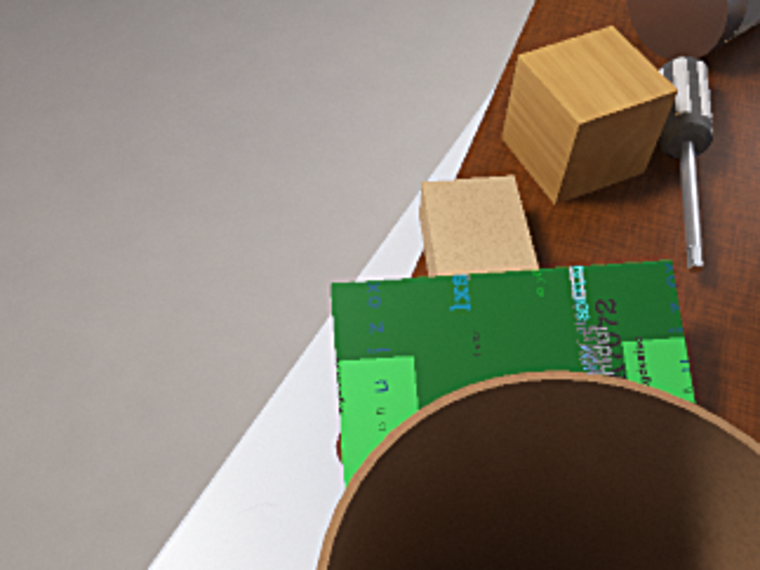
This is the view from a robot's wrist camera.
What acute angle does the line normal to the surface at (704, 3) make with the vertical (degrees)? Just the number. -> 90
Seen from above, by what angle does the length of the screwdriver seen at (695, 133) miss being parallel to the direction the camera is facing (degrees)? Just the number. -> 7
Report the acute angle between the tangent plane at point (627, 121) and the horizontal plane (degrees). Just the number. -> 89
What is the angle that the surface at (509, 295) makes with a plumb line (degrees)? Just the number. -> 68
